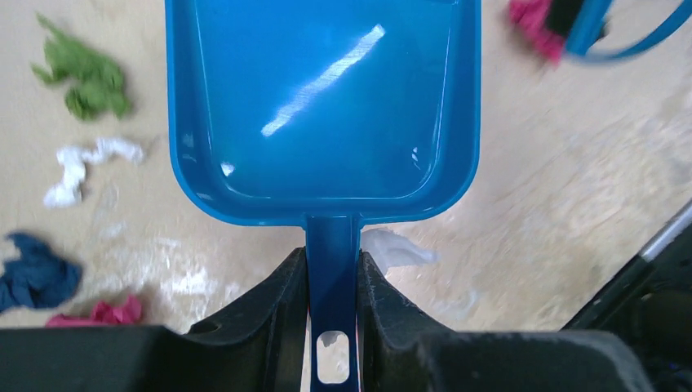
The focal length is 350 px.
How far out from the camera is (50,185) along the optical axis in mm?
251

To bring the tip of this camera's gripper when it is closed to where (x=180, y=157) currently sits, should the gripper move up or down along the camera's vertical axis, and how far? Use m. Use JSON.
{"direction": "up", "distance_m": 0.040}

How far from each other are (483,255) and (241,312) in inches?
10.04

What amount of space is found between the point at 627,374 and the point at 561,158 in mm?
320

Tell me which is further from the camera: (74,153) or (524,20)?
(524,20)

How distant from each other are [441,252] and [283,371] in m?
0.219

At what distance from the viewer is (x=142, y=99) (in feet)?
0.851

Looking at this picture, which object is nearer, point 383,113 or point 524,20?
point 383,113

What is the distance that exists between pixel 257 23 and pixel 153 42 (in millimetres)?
168

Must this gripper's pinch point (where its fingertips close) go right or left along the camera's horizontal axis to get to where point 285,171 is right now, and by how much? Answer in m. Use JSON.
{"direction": "left", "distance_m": 0.020}

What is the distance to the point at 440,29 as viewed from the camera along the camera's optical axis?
146 mm

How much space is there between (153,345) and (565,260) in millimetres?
344

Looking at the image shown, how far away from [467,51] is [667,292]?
31.6cm

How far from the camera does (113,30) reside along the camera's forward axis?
0.256 meters

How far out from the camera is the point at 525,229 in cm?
30.1

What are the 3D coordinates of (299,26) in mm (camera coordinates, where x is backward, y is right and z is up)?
(-143, -21, 71)

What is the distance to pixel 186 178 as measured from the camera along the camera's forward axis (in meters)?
0.131

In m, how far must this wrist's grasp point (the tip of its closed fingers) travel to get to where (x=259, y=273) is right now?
0.143

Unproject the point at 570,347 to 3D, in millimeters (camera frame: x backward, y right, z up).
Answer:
(-33, 21, -14)

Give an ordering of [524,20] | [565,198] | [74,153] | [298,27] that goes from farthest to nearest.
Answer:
[565,198] → [524,20] → [74,153] → [298,27]

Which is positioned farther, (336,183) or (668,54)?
(668,54)

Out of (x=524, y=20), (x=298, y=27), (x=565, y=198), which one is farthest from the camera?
(x=565, y=198)

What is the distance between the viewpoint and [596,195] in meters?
0.309

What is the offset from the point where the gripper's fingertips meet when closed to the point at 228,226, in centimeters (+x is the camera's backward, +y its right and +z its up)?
(-12.0, -8.6, 0.3)

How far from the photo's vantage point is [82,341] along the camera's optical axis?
0.108 feet

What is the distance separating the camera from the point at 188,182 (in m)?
0.132

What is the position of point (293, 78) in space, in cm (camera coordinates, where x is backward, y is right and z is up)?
(-14.5, -2.4, 5.0)
